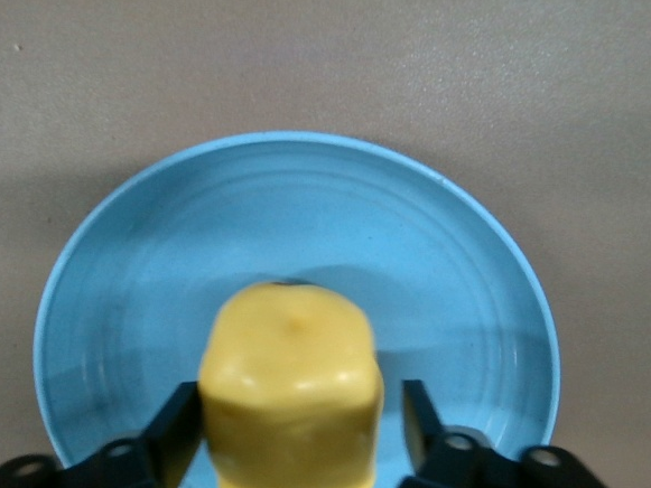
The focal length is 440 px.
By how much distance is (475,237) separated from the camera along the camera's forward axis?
15.0cm

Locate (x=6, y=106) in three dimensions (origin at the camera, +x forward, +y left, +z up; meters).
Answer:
(0.165, 0.121, 0.052)

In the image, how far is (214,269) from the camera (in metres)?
0.167

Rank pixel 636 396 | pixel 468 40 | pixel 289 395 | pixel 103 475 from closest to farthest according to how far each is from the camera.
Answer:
pixel 103 475, pixel 289 395, pixel 468 40, pixel 636 396

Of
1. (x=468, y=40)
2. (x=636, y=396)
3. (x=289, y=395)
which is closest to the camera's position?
(x=289, y=395)

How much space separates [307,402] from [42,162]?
137 mm

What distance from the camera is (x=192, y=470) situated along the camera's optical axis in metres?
0.187

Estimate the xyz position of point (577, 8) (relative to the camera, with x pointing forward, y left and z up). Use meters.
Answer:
(0.147, -0.087, 0.081)

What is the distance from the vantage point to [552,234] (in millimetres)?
165

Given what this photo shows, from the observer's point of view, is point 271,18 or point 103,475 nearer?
point 103,475

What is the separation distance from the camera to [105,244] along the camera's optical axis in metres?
0.159

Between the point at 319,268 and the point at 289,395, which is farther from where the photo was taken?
the point at 319,268

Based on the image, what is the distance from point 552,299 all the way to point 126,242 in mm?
166

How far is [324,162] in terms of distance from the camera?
0.490ft

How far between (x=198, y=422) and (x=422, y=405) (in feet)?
0.246

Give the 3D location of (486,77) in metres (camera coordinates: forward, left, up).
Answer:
(0.154, -0.058, 0.060)

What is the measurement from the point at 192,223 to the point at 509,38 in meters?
0.131

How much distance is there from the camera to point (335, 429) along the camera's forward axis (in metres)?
0.134

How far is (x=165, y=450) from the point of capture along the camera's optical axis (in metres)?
0.118

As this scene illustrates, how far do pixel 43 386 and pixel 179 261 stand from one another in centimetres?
7.2

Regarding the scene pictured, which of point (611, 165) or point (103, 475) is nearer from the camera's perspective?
point (103, 475)

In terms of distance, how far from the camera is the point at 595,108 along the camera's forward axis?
0.154 metres

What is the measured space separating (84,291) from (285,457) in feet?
0.315
